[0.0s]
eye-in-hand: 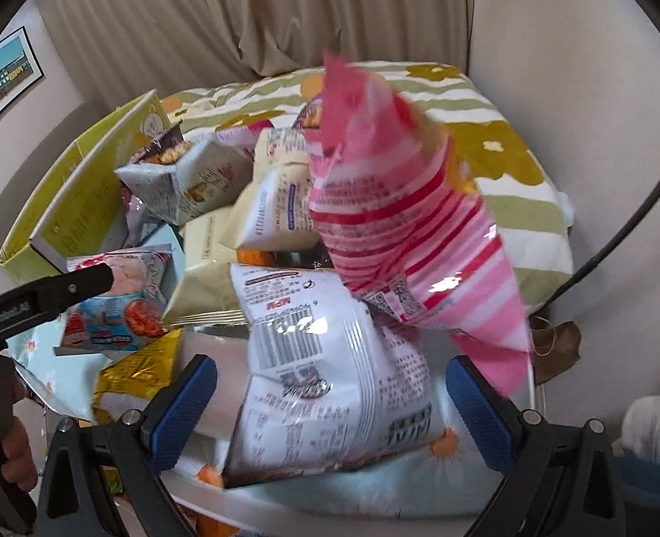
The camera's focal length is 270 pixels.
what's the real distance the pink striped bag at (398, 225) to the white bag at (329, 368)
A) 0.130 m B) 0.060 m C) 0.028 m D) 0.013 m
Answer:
B)
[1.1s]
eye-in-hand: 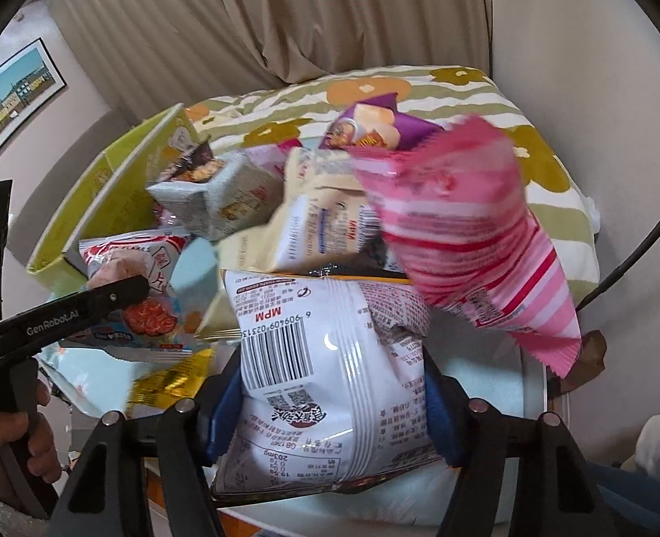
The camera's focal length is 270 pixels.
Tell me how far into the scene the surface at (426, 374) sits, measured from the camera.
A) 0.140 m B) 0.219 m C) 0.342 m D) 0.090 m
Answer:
D)
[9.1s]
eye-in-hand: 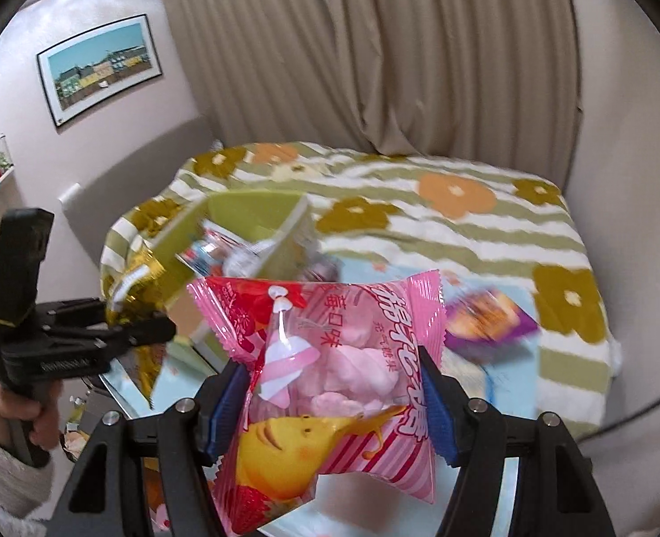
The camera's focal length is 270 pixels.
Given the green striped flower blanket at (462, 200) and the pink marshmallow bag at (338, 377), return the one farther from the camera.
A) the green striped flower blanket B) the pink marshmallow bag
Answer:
A)
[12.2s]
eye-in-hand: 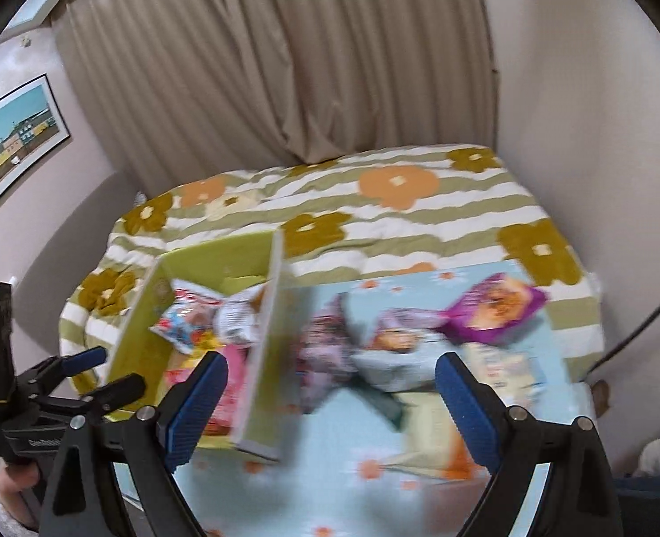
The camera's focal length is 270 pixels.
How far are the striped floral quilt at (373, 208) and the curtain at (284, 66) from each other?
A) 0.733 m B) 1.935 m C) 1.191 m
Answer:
A)
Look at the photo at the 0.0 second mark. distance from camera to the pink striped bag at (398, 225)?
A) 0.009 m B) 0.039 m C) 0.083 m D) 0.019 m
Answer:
C)
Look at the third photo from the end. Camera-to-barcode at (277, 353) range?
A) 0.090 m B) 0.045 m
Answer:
A)
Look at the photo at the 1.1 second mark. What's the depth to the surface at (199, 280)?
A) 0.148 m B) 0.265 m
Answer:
B)
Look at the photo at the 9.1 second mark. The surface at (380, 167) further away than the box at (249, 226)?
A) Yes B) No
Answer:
A)
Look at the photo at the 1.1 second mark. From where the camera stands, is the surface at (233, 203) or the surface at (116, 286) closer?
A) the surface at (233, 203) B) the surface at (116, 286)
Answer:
B)
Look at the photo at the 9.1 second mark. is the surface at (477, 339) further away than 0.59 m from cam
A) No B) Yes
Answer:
A)
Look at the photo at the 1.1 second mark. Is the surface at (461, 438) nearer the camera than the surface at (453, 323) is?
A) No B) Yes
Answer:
B)
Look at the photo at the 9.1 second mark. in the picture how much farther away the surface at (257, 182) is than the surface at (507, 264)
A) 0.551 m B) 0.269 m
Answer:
A)
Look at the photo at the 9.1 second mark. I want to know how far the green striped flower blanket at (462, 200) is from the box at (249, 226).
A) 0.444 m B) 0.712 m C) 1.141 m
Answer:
B)
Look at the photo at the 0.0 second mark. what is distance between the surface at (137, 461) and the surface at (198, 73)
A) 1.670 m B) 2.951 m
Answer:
A)
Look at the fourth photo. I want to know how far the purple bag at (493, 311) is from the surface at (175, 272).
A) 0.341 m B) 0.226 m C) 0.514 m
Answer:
C)
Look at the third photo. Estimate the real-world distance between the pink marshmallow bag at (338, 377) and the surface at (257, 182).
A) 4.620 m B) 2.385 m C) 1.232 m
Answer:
C)
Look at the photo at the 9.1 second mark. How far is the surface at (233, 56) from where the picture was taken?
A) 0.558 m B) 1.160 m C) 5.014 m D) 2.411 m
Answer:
B)
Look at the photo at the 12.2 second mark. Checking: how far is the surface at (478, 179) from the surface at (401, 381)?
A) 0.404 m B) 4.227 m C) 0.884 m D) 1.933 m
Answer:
C)
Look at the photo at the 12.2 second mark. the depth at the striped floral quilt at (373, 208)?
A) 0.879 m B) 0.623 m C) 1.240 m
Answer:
A)
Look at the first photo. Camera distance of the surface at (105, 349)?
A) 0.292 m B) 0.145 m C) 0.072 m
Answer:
B)
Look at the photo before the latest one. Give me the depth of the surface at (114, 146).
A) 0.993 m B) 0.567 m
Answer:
A)
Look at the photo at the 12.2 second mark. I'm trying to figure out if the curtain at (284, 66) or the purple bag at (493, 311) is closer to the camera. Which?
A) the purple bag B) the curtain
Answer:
A)
